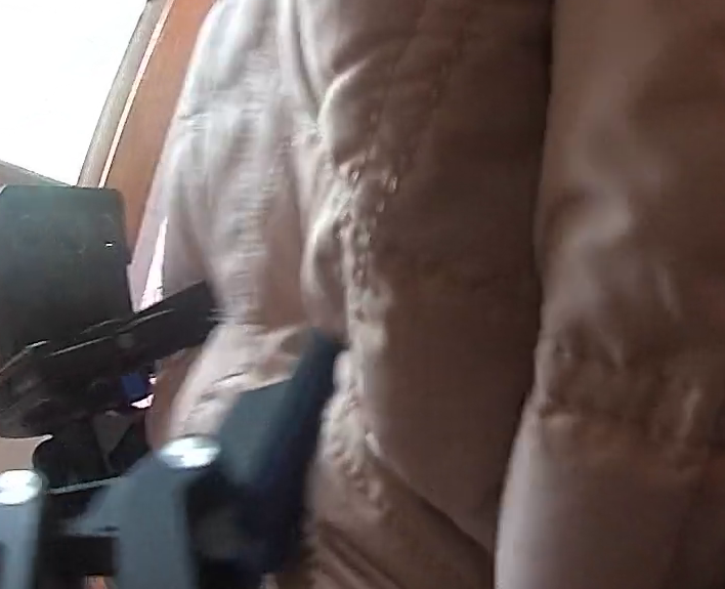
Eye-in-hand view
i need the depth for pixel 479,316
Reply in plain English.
Measured from the camera, pixel 479,316 is 0.2 ft away.

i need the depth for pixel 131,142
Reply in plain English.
Measured from the camera, pixel 131,142 is 5.4 ft away.

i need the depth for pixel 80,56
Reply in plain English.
Measured from the camera, pixel 80,56 is 5.6 ft away.

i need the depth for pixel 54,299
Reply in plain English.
Measured from the camera, pixel 54,299 is 0.7 ft away.

